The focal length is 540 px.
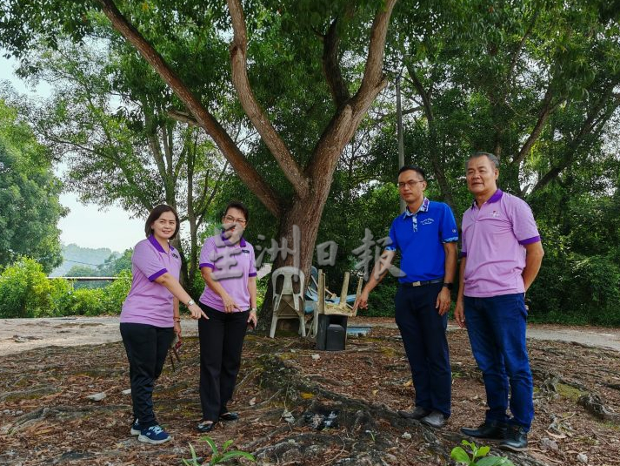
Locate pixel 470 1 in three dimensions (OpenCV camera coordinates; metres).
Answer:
(2.16, -3.11, 7.38)

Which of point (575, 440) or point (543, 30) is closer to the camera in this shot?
point (575, 440)

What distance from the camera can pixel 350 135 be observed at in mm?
7858

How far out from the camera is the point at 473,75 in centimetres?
1248

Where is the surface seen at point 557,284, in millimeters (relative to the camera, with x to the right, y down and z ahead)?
(6361, 1323, 13820)

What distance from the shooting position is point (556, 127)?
48.3 feet

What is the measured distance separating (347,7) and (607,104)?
32.5ft

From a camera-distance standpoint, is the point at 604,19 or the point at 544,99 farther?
the point at 544,99

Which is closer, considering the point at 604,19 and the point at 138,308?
the point at 138,308

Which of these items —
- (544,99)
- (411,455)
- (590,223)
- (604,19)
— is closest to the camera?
(411,455)

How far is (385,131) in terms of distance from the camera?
1547cm

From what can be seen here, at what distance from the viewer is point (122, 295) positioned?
1801 centimetres

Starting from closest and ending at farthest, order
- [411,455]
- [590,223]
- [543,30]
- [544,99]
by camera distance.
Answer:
[411,455] → [543,30] → [544,99] → [590,223]

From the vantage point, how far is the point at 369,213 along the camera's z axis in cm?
1544

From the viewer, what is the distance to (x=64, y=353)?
719 centimetres

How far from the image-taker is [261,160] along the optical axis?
42.3ft

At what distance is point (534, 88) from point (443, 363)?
1149 centimetres

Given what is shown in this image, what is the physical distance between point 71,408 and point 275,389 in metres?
1.65

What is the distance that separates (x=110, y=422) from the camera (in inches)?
157

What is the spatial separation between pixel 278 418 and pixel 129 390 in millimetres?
1763

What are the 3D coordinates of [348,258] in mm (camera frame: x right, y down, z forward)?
(1069, 712, 15080)

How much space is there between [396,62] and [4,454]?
1090 centimetres

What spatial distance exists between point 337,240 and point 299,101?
4.02m
